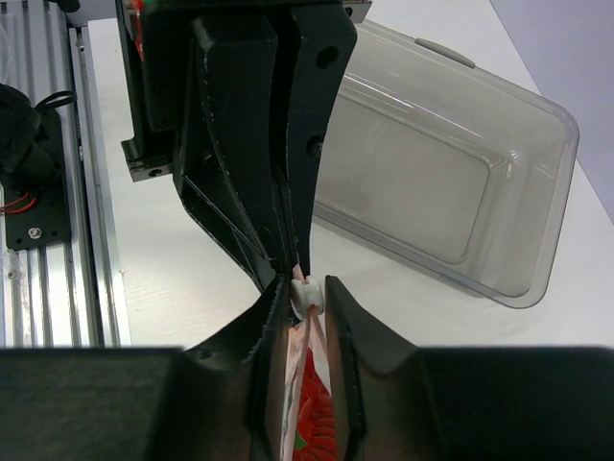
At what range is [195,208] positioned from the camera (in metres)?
0.176

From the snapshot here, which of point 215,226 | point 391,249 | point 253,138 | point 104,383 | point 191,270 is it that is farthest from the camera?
point 191,270

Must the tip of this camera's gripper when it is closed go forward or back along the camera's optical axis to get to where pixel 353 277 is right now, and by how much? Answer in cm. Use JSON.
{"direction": "forward", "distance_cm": 34.7}

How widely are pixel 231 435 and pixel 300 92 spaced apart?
99 millimetres

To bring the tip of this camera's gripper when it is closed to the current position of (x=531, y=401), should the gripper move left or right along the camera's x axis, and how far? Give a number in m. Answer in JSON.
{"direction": "right", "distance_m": 0.020}

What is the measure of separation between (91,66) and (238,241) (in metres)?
0.549

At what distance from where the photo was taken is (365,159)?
55.5cm

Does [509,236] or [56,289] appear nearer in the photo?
[56,289]

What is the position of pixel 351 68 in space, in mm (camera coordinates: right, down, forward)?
(63, -257, 581)

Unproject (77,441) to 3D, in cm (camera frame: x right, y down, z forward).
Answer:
(-1.9, 1.6, 3.0)

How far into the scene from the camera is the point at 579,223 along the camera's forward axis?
0.567 meters

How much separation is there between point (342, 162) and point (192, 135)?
42.8cm

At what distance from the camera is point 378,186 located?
21.39 inches

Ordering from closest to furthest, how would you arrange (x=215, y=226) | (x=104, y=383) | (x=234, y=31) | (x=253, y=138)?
(x=104, y=383) → (x=234, y=31) → (x=253, y=138) → (x=215, y=226)

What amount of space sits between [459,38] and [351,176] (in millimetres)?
355

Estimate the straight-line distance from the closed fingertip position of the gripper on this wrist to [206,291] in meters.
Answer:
0.347

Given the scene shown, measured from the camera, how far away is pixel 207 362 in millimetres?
68

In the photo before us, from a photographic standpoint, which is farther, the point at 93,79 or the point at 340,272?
the point at 93,79

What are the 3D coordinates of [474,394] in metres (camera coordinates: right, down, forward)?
(0.014, 0.014, 0.032)

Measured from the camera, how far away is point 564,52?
0.583 m

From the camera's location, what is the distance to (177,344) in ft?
1.454

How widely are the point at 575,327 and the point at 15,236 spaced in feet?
2.418

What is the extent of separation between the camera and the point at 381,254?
509 millimetres

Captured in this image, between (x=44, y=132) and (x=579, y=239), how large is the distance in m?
0.780

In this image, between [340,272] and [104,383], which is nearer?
[104,383]

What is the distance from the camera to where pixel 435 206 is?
545 millimetres

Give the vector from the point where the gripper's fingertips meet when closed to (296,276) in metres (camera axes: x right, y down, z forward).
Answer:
(-0.004, -0.002, 0.008)
